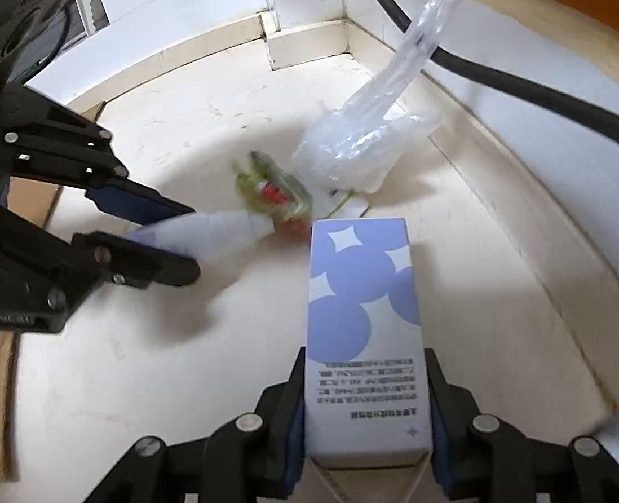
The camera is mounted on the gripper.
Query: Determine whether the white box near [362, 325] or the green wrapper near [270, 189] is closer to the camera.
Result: the white box
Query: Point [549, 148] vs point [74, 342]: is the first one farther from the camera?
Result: no
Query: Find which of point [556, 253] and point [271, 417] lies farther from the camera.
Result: point [556, 253]
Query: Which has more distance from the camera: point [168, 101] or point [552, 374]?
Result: point [168, 101]
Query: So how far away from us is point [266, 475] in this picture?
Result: 2.5 inches
